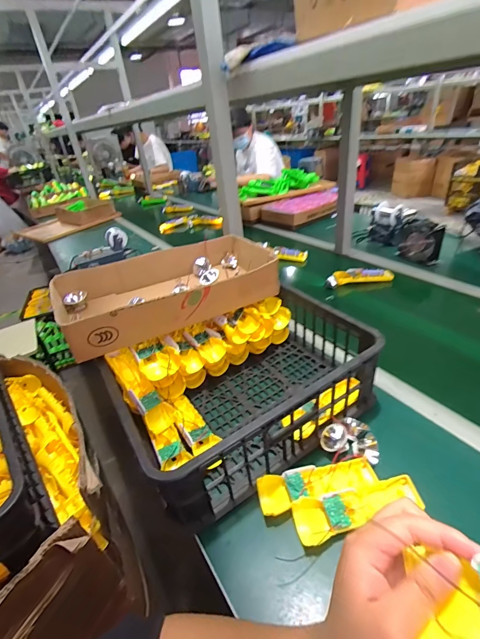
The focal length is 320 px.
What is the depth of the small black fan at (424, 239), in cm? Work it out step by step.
Edges: (425, 218), (414, 263)
True size ≈ 14.6 cm
Apparent size = √((425 − 414)² + (263 − 218)²) = 46 px
Depth = focal length × true size / apparent size = 320 × 14.6 / 46 = 101.6 cm
